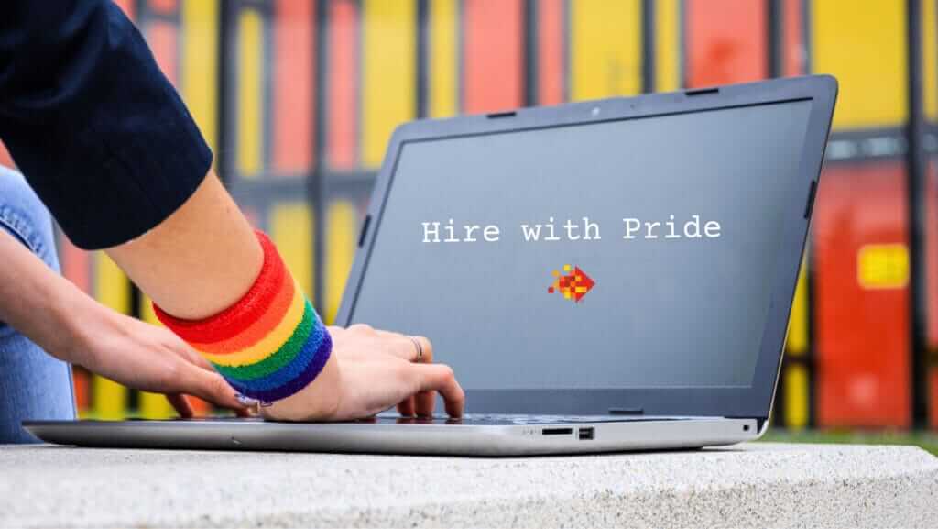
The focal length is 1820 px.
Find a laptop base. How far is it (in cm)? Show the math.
Position in the image: (400, 435)
Opposite edges: (24, 423), (755, 435)
Apparent span = √((755 − 24)² + (435 − 423)²) = 731 px
Real span ≈ 39.4 cm
Depth = focal length × real span ÷ apparent span = 1820 × 39.4 ÷ 731 = 98.1 cm
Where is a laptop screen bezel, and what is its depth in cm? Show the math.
Position in the image: (636, 110)
Opposite edges: (354, 260), (805, 230)
Apparent span = √((805 − 354)² + (260 − 230)²) = 452 px
Real span ≈ 32.0 cm
Depth = focal length × real span ÷ apparent span = 1820 × 32.0 ÷ 452 = 128.8 cm
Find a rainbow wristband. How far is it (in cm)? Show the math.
Position in the image: (262, 335)
Opposite edges: (157, 315), (331, 340)
Apparent span = √((331 − 157)² + (340 − 315)²) = 176 px
Real span ≈ 8.6 cm
Depth = focal length × real span ÷ apparent span = 1820 × 8.6 ÷ 176 = 88.9 cm
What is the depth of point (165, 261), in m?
0.824
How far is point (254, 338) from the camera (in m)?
0.883
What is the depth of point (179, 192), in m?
0.799
